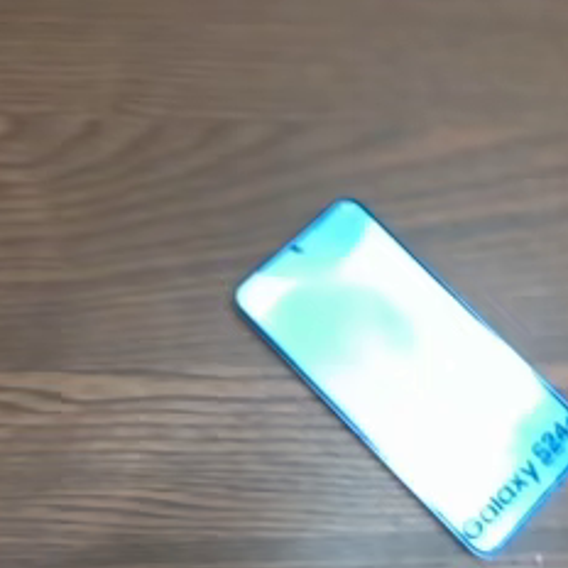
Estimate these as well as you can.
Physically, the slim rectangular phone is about 6 inches in length.
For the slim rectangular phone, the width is 3 inches.
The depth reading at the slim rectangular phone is 13 inches.
